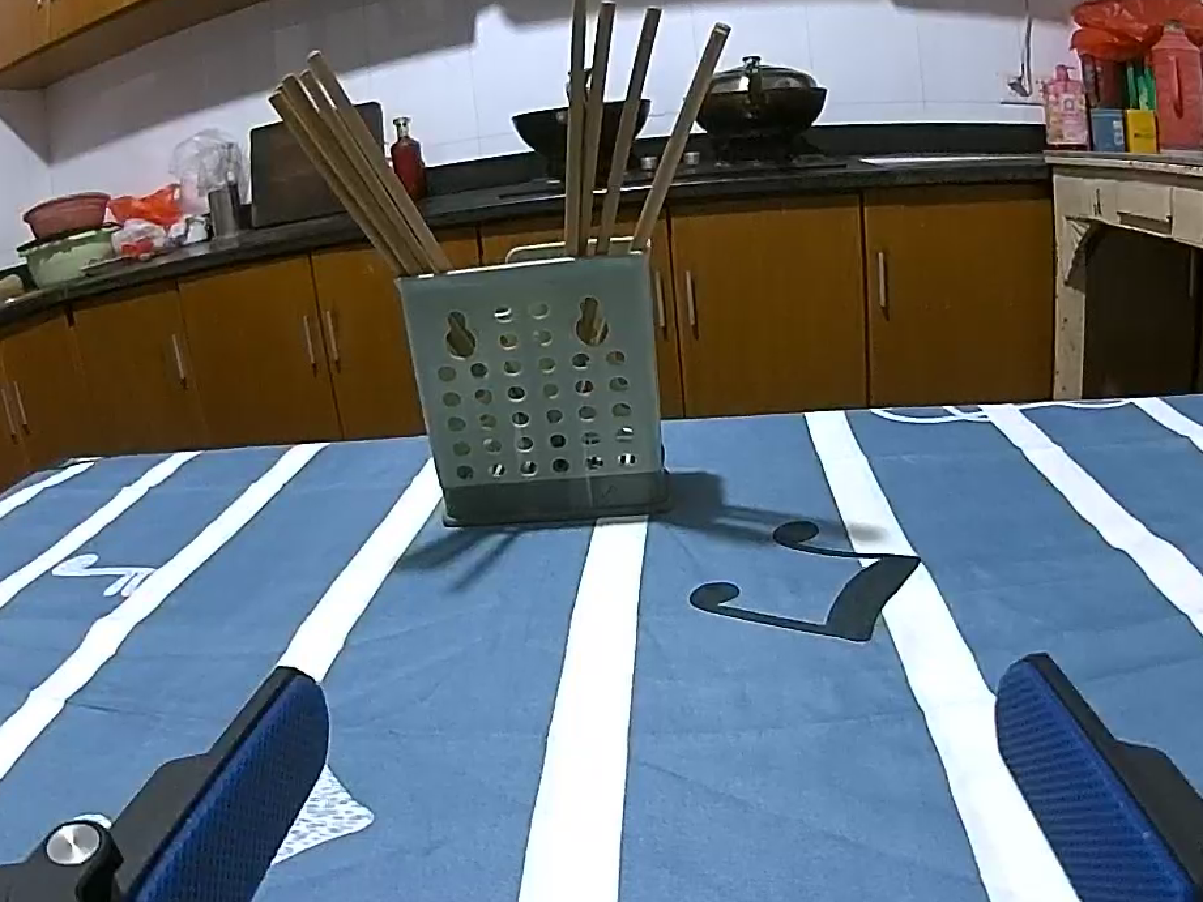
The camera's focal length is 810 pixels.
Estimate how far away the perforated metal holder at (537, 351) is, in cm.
43.6
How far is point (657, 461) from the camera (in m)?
0.439
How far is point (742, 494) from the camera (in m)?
0.458
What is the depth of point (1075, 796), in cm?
8.3
